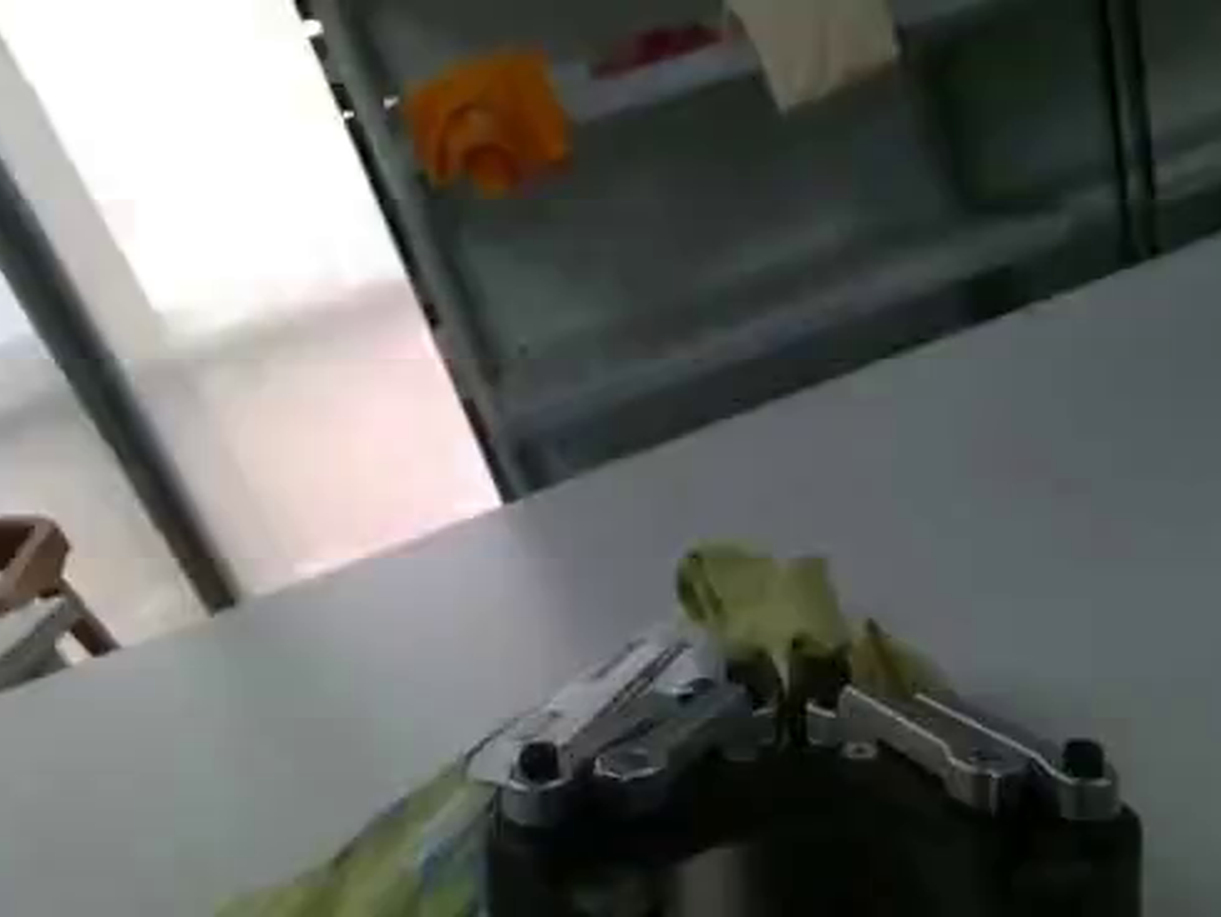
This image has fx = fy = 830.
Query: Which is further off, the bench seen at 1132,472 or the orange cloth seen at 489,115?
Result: The orange cloth
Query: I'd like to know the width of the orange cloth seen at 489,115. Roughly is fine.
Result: About 19 cm
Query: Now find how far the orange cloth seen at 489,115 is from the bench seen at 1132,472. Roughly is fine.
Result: About 89 cm
